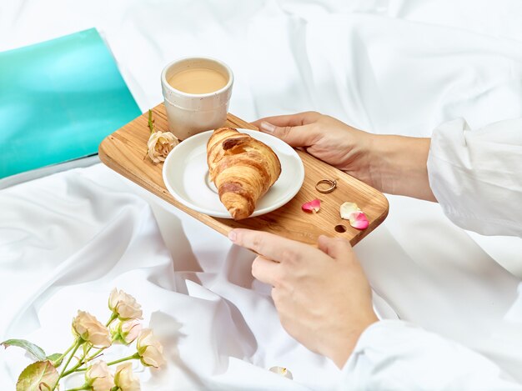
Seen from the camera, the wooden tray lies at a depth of 115 cm.
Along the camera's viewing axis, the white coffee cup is 119 cm out.
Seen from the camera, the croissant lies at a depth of 112 cm.
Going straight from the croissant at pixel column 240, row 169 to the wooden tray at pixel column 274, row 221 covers 7 cm.
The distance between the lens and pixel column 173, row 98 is 119 cm.
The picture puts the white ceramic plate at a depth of 116 cm.
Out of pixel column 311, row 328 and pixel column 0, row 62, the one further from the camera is pixel column 0, row 62.
